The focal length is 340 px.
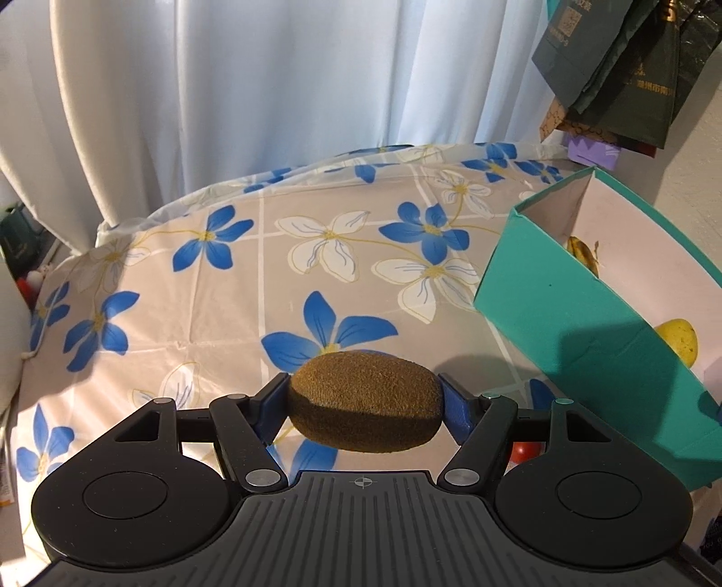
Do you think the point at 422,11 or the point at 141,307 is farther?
the point at 422,11

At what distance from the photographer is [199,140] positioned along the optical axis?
0.380 metres

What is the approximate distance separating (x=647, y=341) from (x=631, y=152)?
553mm

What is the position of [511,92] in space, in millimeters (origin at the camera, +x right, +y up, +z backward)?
(279, 385, -501)

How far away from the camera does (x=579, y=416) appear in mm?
76

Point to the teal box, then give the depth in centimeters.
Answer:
(564, 316), 21.7 centimeters

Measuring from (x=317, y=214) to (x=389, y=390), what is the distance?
0.972 ft

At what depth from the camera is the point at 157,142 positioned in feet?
1.182

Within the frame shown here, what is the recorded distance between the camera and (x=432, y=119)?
509mm

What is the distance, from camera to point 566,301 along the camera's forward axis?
0.211 meters

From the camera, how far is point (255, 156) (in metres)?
0.451

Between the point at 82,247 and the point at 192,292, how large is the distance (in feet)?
0.815

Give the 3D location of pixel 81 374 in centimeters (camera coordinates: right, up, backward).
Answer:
(-26.5, -7.1, -23.2)

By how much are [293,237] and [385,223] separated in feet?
0.340

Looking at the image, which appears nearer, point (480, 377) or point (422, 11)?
point (480, 377)

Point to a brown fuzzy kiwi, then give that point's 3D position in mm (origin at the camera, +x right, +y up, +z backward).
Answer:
(366,402), at (2, -39, -122)

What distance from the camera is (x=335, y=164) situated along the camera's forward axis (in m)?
0.454

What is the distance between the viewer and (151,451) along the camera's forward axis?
0.062 m

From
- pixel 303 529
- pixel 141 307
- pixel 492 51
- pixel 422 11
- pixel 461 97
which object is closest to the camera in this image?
pixel 303 529
